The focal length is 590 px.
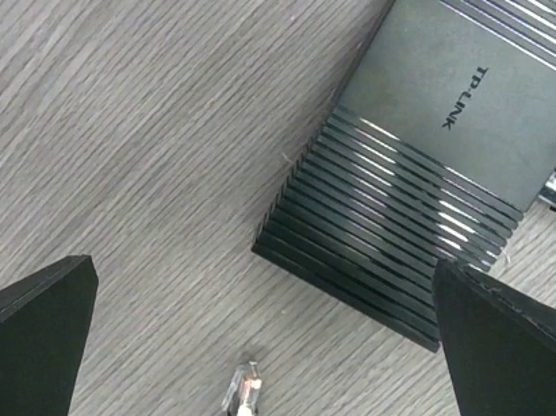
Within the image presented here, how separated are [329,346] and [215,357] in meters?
0.041

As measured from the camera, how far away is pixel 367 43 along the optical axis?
0.547ft

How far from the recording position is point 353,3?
0.186 metres

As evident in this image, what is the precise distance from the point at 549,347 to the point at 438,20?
0.334 ft

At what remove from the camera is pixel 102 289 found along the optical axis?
0.208 metres

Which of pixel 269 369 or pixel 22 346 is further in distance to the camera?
pixel 269 369

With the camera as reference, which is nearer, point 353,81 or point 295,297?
point 353,81

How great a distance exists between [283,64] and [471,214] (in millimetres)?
76

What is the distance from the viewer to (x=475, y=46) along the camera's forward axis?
0.162 meters

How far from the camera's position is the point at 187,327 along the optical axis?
8.23 inches

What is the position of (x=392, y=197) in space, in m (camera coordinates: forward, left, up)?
(0.170, -0.033, 0.003)

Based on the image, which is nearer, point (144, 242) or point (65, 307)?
point (65, 307)

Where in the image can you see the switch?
(484, 106)

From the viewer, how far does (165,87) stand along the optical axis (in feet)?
0.636

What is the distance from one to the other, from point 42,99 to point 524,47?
5.99 inches

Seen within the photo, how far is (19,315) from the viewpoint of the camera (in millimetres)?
107

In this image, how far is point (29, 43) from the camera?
7.60 inches

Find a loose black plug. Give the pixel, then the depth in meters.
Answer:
(242, 393), 0.199 meters

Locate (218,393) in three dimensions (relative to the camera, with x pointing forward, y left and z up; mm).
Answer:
(213, 22, -68)
